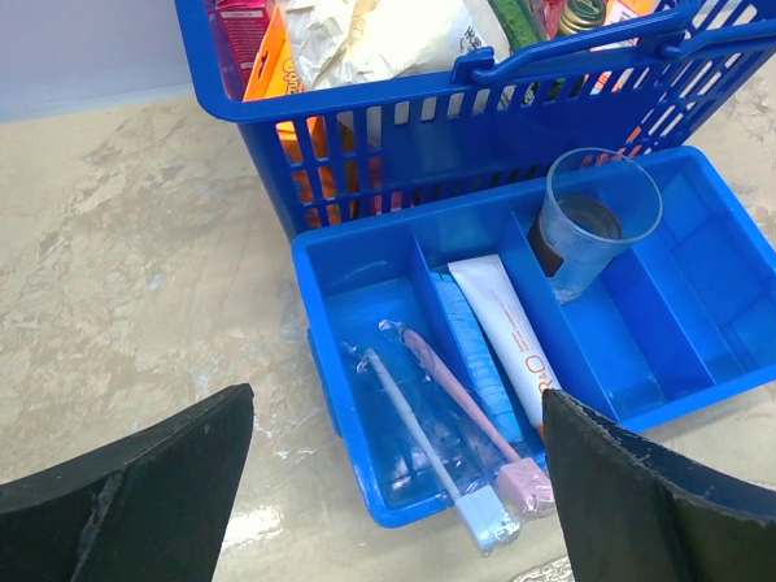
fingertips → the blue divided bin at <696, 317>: 0.389 metres.
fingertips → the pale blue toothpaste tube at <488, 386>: 0.232 metres.
